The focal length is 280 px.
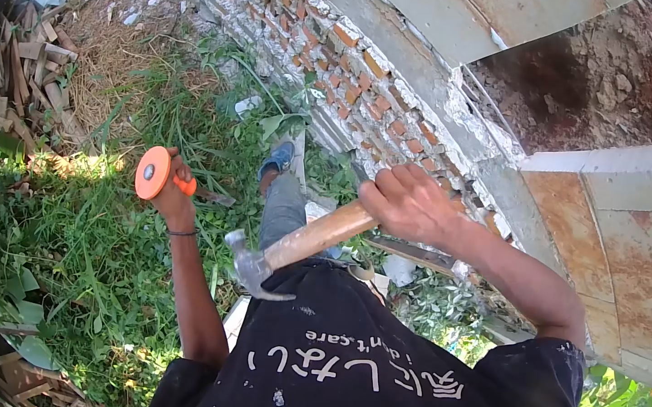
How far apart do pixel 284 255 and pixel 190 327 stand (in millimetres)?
199

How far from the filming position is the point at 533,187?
492 millimetres

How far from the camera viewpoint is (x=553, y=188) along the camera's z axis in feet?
1.41

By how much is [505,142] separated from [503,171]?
0.07m

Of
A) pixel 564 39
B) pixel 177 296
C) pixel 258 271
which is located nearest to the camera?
pixel 258 271

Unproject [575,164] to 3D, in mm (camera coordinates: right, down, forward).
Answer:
(461, -83, 364)

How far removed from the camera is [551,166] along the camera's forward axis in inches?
16.64

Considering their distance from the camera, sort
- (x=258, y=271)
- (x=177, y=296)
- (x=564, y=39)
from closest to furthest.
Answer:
1. (x=258, y=271)
2. (x=177, y=296)
3. (x=564, y=39)

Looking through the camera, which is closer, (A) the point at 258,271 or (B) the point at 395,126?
(A) the point at 258,271

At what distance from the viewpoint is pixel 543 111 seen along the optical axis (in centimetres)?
78.3

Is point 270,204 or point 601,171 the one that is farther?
point 270,204

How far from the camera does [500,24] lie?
30.4cm

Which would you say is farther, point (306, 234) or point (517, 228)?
point (517, 228)

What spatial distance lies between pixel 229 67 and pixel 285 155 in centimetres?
61.4

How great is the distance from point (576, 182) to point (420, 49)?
16.51 inches

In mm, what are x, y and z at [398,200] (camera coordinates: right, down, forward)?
(75, -3, 282)

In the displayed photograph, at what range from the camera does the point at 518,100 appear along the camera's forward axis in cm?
83.7

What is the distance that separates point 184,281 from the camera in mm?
356

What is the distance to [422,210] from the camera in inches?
11.18

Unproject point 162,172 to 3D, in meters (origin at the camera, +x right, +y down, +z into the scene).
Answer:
(-0.220, -0.042, 0.325)

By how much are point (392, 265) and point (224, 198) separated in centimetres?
125.5

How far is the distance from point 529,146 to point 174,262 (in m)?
1.05

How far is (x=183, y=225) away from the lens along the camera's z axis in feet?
1.20
